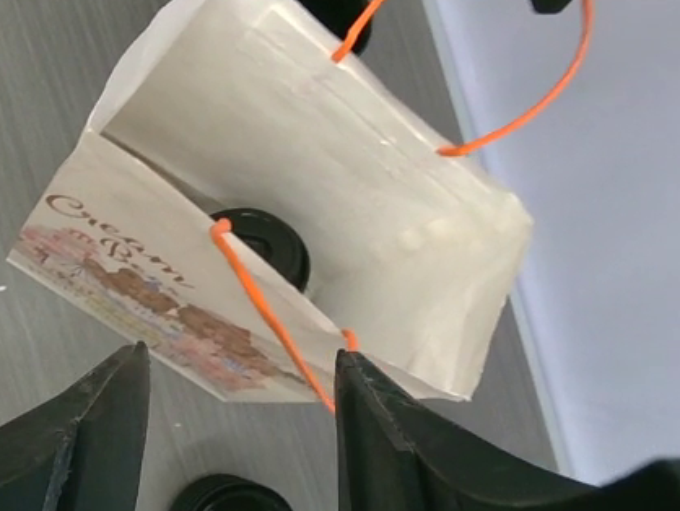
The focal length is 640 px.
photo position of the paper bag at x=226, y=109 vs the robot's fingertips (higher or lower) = higher
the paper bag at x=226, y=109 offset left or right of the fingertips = 1.3 cm left
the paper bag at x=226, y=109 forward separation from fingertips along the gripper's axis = 23.3 cm
